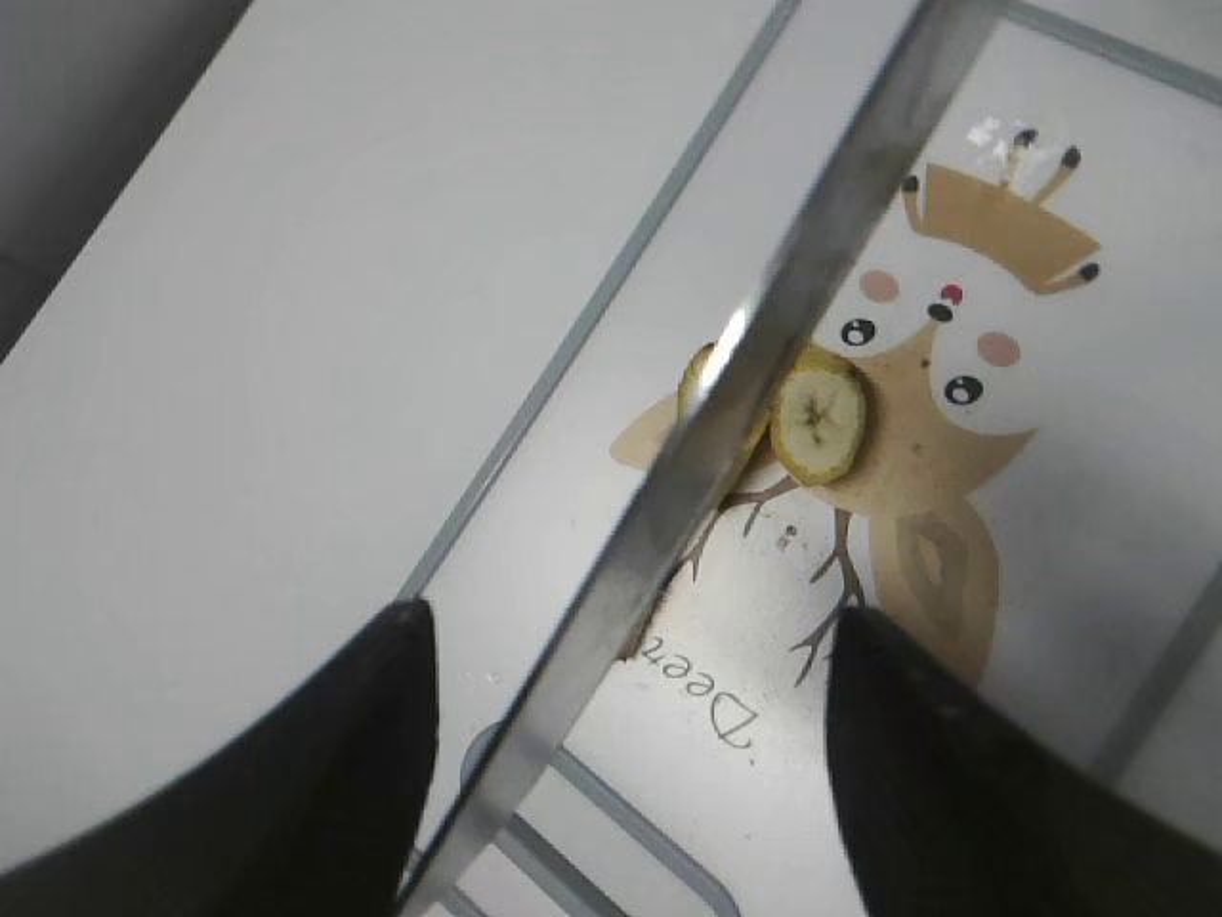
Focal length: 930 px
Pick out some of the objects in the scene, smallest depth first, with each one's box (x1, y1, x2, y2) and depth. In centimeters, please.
white cutting board: [430, 8, 1222, 915], 28.9 cm
banana piece: [769, 346, 867, 485], 29.2 cm

